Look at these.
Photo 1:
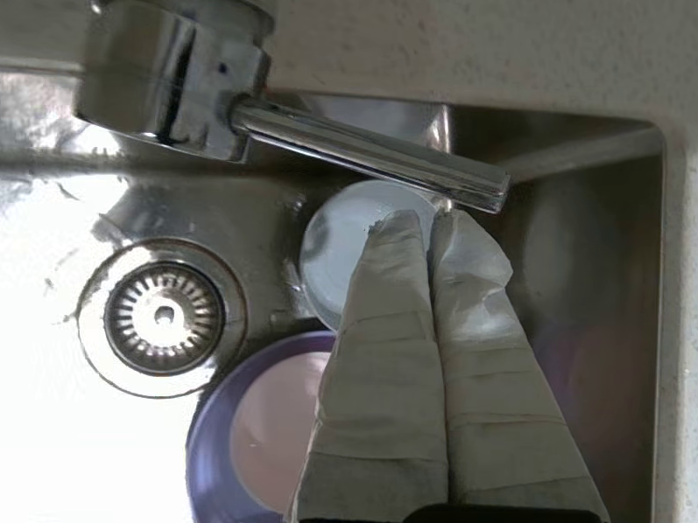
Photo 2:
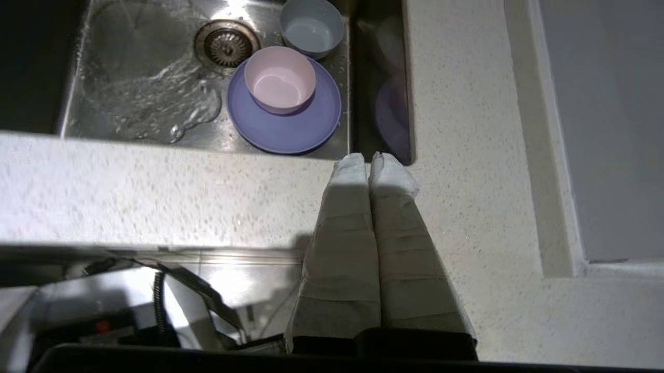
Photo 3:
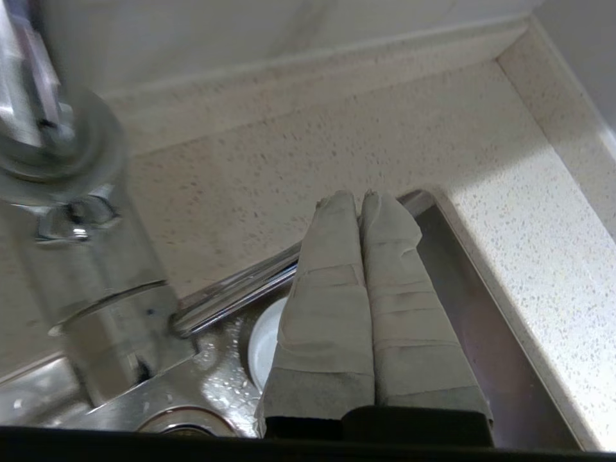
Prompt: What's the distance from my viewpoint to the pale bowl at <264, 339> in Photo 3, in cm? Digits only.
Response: 41.9

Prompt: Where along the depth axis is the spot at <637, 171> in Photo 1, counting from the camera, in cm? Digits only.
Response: 31.3

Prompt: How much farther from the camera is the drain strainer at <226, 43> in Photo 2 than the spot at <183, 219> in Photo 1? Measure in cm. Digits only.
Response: 20.6

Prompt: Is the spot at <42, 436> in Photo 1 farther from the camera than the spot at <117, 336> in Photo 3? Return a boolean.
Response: true

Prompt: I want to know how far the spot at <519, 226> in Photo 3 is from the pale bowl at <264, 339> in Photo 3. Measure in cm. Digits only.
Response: 26.2

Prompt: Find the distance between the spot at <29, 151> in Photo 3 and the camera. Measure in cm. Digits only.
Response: 12.0

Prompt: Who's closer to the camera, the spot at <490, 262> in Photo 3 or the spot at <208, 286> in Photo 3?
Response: spot at <208, 286> in Photo 3

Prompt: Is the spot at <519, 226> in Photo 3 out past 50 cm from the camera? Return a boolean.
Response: false

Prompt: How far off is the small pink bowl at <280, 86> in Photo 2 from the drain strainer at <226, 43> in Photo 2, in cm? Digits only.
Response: 13.6

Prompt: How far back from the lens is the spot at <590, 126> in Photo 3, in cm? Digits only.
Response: 38.3

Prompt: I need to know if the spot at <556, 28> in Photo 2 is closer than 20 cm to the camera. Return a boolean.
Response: false

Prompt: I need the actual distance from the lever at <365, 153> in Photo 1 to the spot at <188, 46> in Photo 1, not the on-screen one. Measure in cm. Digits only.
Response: 4.8

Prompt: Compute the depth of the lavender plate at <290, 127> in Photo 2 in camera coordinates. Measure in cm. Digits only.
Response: 58.4

